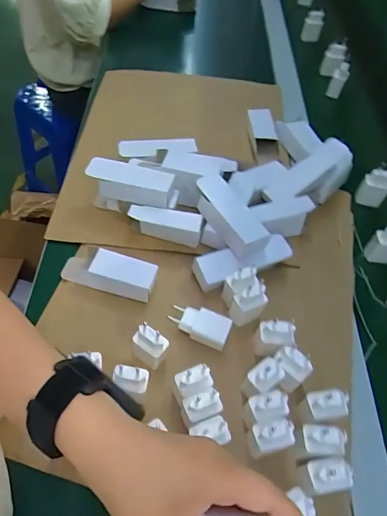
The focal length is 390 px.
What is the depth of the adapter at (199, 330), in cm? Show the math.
Edge pixels: (168, 315), (226, 340)
Actual size ~ 8.2 cm
Size in pixels = sqrt((226 - 168)**2 + (340 - 315)**2) = 63 px
Distance = focal length * actual size / size in pixels = 390 * 8.2 / 63 = 50.8 cm
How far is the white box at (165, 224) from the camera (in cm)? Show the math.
Edge pixels: (126, 214), (201, 229)
Actual size ~ 11.6 cm
Size in pixels = sqrt((201 - 126)**2 + (229 - 214)**2) = 76 px
Distance = focal length * actual size / size in pixels = 390 * 11.6 / 76 = 59.5 cm
